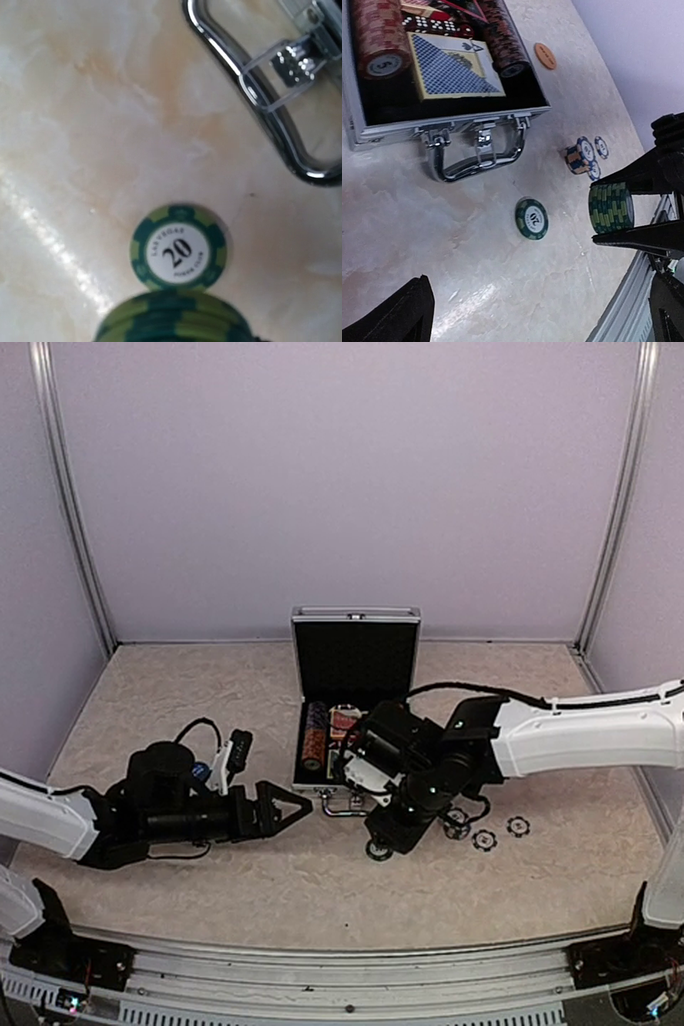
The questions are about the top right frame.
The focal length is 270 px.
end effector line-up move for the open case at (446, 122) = 64 millimeters left; 35 millimeters up
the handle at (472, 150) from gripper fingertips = 155 millimeters
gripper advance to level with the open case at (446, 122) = 108 millimeters
